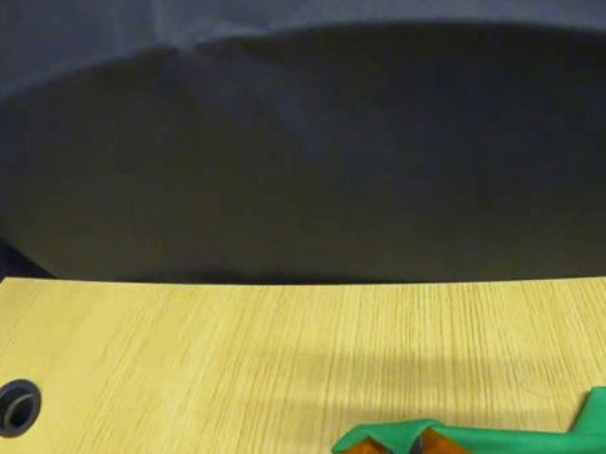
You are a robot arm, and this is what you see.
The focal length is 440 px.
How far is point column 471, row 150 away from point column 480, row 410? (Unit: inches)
6.1
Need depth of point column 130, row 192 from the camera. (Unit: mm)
266
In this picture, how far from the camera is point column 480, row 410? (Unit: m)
0.185
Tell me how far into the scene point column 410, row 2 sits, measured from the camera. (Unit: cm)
16.6
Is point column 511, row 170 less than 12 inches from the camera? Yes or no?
Yes
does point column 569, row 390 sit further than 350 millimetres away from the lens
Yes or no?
No
